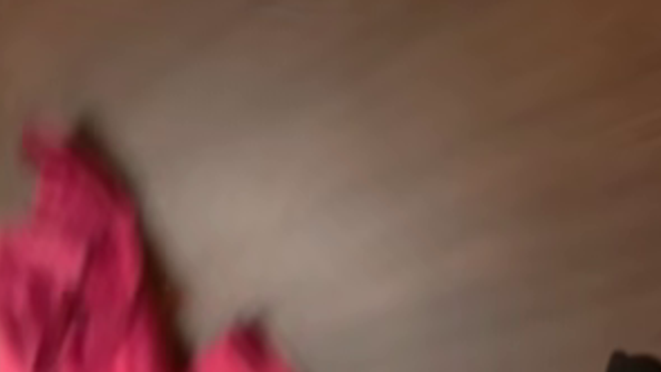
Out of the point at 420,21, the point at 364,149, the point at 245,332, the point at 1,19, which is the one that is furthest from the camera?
the point at 1,19

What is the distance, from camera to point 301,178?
1.134 ft

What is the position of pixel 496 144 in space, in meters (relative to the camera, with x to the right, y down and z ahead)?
(0.066, -0.017, 0.292)

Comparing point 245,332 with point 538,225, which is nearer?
point 538,225

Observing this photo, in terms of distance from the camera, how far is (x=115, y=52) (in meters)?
0.408

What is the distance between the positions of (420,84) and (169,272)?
18.1 centimetres

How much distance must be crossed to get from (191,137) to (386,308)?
13.7 centimetres

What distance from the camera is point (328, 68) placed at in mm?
330

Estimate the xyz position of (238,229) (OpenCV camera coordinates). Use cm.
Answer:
(-4.7, 2.2, 37.0)

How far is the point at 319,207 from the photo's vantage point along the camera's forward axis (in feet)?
1.121

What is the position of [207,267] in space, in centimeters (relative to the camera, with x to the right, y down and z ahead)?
(-6.5, 4.2, 38.4)

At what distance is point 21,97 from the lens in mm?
461

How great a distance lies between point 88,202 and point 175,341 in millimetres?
91

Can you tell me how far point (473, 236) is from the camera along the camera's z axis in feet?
0.988

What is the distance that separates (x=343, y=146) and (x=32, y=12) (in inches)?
9.65

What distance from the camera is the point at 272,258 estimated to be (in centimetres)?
36.0

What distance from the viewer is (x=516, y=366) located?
29.8 centimetres

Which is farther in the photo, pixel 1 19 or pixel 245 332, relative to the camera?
pixel 1 19

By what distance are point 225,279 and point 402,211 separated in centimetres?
11.0

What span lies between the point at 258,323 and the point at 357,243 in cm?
7.4

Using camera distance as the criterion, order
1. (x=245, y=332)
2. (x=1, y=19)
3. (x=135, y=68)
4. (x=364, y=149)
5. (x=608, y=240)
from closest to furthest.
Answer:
1. (x=608, y=240)
2. (x=364, y=149)
3. (x=245, y=332)
4. (x=135, y=68)
5. (x=1, y=19)

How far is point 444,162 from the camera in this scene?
12.00 inches
